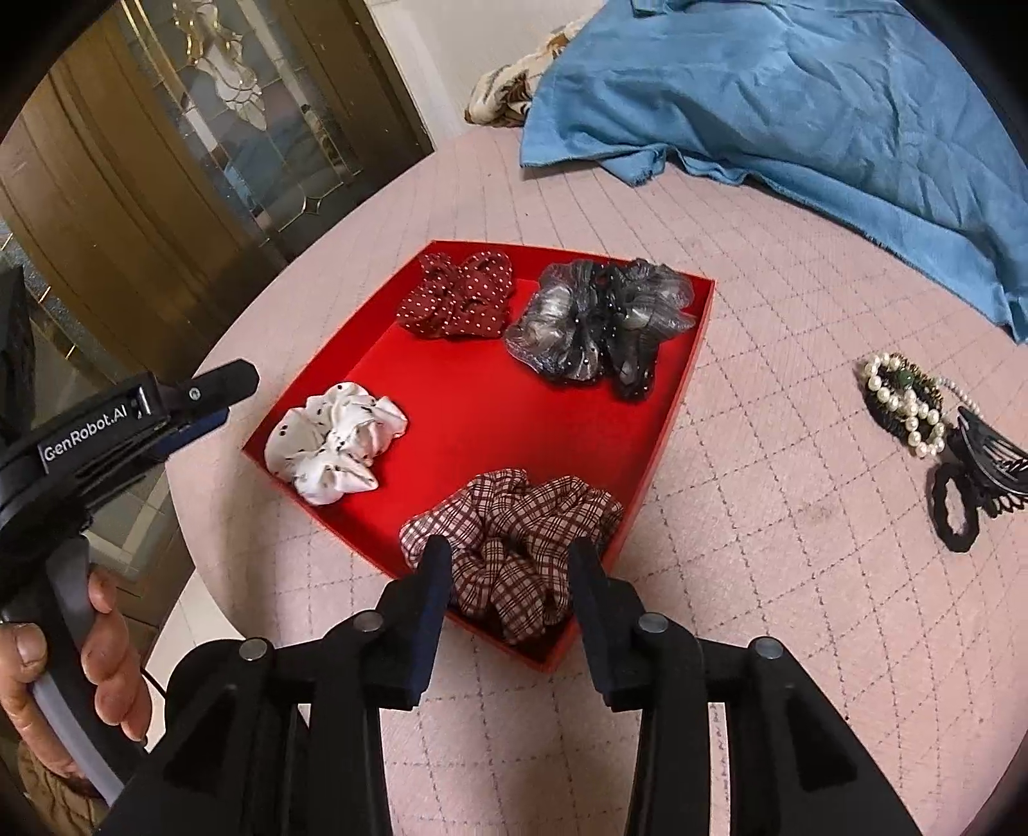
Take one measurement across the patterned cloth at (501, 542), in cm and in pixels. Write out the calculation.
Actual size ≈ 6.0 cm
Endpoints: (460, 609), (538, 485)
Size in the image = √((538 - 460)² + (609 - 485)²) = 146 px
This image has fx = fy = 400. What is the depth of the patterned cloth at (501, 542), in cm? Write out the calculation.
Distance = focal length · actual size / size in the image = 400 · 6.0 / 146 = 16.4 cm
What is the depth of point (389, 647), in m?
0.07
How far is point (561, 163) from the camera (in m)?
0.42
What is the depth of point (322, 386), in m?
0.27
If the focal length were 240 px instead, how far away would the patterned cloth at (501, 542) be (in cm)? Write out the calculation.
Distance = focal length · actual size / size in the image = 240 · 6.0 / 146 = 9.9 cm
